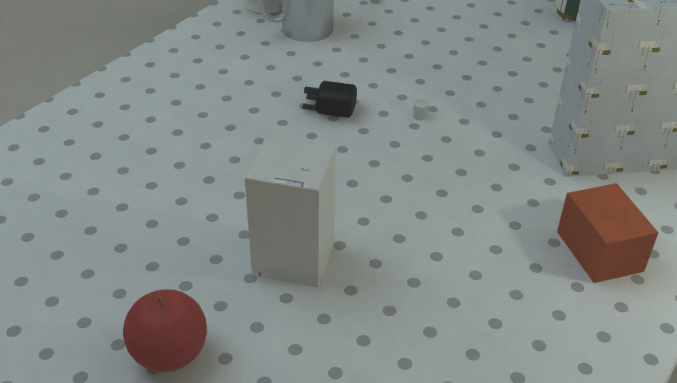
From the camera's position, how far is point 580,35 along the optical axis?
0.883 metres

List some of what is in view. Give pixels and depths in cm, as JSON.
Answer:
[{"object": "plug", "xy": [332, 99], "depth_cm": 101.3}]

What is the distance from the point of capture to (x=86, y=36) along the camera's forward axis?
115.36 inches

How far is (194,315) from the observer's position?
2.353 ft

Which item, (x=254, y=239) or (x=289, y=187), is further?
(x=254, y=239)

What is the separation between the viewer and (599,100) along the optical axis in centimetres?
88.6

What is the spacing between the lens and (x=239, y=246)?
86.0 centimetres

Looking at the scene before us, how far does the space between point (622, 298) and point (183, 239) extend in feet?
1.452

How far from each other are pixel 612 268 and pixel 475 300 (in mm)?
140

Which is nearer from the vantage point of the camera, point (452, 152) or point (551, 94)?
point (452, 152)

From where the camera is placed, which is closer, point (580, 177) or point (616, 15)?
point (616, 15)

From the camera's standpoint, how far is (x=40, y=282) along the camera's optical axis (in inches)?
32.24

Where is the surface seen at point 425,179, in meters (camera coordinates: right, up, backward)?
(0.098, 0.013, -0.945)

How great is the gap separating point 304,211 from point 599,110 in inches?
13.98

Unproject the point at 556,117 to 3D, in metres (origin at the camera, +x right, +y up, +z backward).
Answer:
(0.251, 0.085, -0.968)

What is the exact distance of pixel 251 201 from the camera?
764 mm

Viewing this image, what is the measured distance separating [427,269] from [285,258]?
14.5cm

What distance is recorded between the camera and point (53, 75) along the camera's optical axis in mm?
2740
